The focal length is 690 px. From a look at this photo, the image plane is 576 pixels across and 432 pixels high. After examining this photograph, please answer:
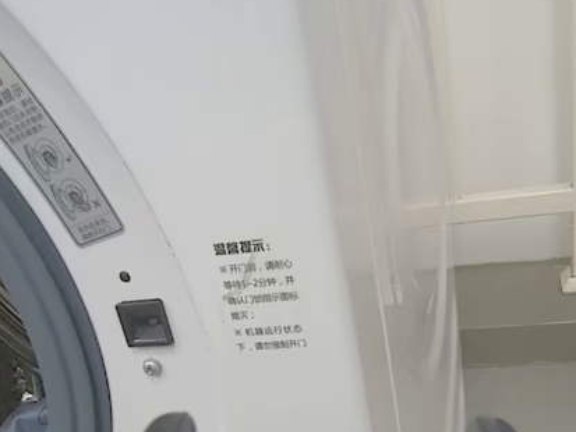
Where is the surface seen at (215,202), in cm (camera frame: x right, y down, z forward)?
(-2.6, -0.4, 24.7)

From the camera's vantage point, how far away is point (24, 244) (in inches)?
11.49

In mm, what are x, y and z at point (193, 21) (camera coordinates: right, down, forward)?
(-31, -61, 230)

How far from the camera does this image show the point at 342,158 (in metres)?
0.25

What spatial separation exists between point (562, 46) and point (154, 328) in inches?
32.83

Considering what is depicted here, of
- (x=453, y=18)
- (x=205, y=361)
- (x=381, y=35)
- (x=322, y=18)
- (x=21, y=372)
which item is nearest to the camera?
(x=322, y=18)

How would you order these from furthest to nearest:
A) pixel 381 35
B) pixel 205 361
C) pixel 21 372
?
pixel 21 372 > pixel 381 35 > pixel 205 361

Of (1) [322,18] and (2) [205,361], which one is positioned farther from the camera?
(2) [205,361]

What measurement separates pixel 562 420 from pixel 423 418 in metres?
0.56

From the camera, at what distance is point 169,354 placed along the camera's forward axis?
294mm

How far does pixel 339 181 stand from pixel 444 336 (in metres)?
0.31

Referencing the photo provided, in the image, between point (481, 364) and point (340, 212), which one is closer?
point (340, 212)

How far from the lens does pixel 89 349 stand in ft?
1.01

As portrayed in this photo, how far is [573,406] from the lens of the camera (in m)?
0.87

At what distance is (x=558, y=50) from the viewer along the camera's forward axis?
3.134ft

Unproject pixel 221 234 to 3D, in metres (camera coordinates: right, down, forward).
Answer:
(-0.025, 0.007, 0.250)

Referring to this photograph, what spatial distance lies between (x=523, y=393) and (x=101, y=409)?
2.465 feet

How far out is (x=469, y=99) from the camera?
1005 mm

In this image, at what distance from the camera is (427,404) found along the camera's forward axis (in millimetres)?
400

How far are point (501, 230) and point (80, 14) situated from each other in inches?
36.30

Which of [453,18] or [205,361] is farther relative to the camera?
[453,18]

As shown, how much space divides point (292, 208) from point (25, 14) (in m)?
0.11

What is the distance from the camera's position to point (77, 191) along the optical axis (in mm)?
279
